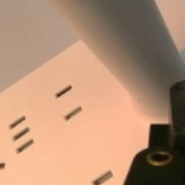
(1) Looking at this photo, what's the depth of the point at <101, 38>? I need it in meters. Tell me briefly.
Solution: Along the camera's viewing axis, the point at <101, 38> is 0.081 m out.
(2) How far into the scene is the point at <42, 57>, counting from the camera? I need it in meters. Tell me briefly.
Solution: The range from the camera to the point at <42, 57> is 0.210 m.
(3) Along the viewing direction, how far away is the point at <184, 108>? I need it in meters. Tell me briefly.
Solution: The point at <184, 108> lies at roughly 0.079 m from the camera.
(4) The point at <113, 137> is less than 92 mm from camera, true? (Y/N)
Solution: N
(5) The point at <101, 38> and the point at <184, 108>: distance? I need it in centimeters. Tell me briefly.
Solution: The point at <101, 38> and the point at <184, 108> are 2.7 cm apart.
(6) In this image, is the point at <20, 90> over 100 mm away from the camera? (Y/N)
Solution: Y
